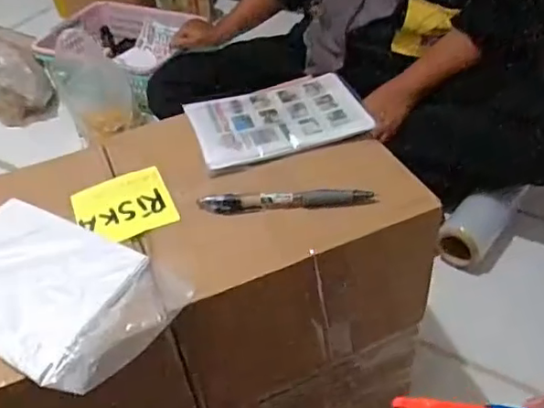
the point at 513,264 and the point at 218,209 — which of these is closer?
the point at 218,209

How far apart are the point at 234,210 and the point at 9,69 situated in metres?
0.834

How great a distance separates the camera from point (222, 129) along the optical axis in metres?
0.523

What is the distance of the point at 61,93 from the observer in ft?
3.576

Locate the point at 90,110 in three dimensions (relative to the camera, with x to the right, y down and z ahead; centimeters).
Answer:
(-33.4, -17.3, 106.7)

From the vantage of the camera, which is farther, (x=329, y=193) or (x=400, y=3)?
(x=400, y=3)

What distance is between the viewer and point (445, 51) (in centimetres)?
90.2

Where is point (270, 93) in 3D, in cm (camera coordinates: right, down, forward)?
(-0.2, -11.0, 57.1)

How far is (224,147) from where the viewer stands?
50.1 cm

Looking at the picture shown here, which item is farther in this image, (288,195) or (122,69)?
(122,69)

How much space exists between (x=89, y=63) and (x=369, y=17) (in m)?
0.501

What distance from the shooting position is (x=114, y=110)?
107.6cm

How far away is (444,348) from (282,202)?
14.96 inches

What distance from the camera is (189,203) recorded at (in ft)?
1.517

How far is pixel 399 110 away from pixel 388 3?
0.189 m

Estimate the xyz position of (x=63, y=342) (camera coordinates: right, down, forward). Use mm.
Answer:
(-134, 89, 373)

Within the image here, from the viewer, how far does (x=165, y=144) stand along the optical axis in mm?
522

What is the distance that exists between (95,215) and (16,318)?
0.346 feet

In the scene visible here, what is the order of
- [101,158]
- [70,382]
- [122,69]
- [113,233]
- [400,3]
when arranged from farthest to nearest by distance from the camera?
1. [122,69]
2. [400,3]
3. [101,158]
4. [113,233]
5. [70,382]

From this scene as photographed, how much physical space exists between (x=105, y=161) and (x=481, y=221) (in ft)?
1.769

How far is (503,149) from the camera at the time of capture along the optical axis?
33.54 inches

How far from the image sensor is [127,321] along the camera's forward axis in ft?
1.212

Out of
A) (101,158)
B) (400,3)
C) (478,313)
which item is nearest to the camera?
(101,158)
